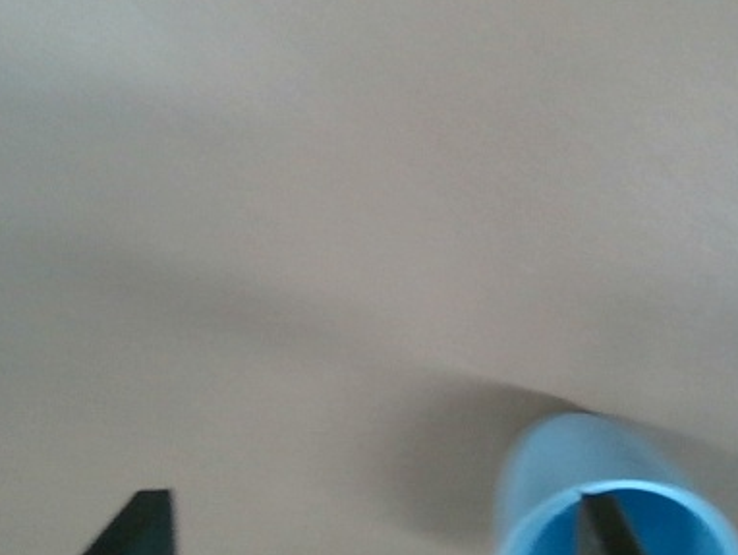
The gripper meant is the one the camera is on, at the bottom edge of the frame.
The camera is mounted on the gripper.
Operator: If I wanted my jaws lined up with the blue cup at (x=572, y=455), how far would I slide sideways?
A: left by 64 mm B: right by 64 mm
Robot: B
Operator: How far must I push the gripper forward so the fingertips line up with the blue cup at (x=572, y=455)?
A: 102 mm B: 72 mm
Robot: A
